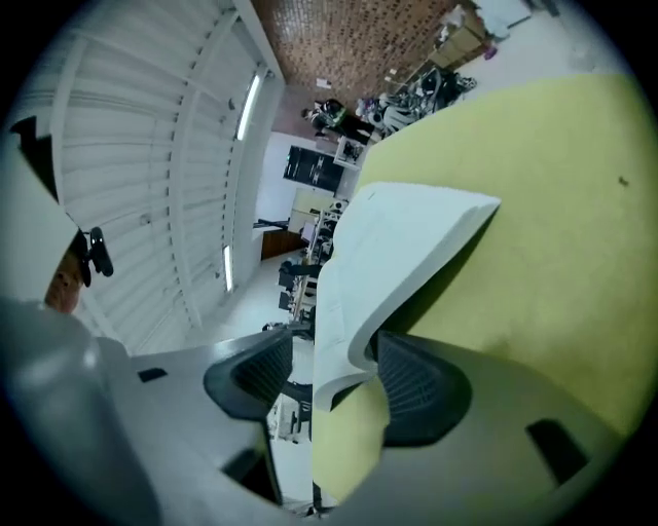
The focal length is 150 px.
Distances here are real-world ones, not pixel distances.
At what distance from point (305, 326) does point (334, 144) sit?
7509 millimetres

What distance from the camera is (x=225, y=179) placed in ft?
8.883

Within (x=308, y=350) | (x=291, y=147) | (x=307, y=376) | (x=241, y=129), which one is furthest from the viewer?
(x=291, y=147)

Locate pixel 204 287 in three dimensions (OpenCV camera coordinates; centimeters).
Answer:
(-285.7, 61.9, 293.2)

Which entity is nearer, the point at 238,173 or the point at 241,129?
the point at 241,129

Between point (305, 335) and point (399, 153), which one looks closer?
point (399, 153)

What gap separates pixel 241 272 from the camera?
4479mm

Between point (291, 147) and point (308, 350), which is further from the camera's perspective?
point (291, 147)

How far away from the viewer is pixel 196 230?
91.06 inches

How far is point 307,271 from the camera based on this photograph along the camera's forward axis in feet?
7.047

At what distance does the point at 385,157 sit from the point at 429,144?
13.3 centimetres

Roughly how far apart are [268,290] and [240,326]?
1.488 meters

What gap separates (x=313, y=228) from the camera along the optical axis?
254.0 centimetres

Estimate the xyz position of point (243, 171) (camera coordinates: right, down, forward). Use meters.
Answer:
(-2.002, -2.035, 3.017)

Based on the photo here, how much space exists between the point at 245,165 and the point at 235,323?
12.045ft

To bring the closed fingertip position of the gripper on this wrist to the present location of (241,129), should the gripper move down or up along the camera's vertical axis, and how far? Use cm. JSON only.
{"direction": "up", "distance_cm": 222.8}

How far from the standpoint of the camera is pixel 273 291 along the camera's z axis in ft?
14.931

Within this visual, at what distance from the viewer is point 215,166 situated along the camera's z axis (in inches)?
87.71

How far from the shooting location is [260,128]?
8.936ft

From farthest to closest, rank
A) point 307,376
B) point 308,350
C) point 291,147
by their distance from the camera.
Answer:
point 291,147 → point 308,350 → point 307,376

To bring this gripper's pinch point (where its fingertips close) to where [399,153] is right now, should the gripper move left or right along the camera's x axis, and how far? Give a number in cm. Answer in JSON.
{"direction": "right", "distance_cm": 12.0}

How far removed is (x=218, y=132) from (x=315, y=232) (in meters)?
2.506

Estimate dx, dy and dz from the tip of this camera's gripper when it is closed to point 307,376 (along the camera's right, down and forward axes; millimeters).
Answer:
(-450, 2296, 2585)

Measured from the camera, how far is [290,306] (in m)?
3.275

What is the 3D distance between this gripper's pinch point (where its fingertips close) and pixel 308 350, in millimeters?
3759

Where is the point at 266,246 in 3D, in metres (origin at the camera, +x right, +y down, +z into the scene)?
(-2.319, -0.500, 5.419)

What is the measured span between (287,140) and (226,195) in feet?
17.162
